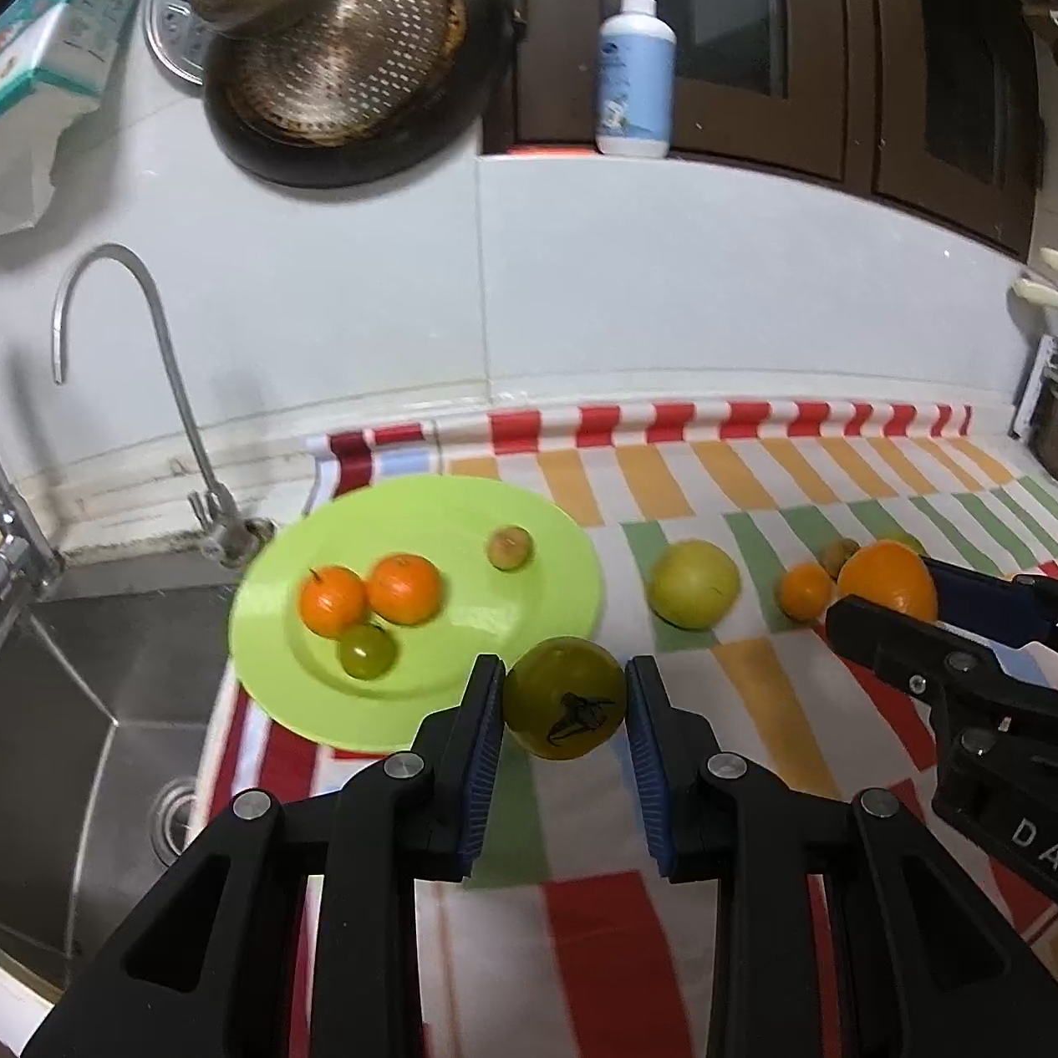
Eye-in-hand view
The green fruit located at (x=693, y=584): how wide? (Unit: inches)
1.8 inches
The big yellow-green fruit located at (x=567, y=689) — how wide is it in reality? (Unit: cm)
2.8 centimeters
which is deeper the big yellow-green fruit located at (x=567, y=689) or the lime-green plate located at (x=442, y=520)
the lime-green plate
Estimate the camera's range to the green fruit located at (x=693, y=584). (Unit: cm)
25.8 centimeters
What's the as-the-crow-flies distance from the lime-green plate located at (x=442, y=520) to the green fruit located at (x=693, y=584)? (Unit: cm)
17.7 centimeters
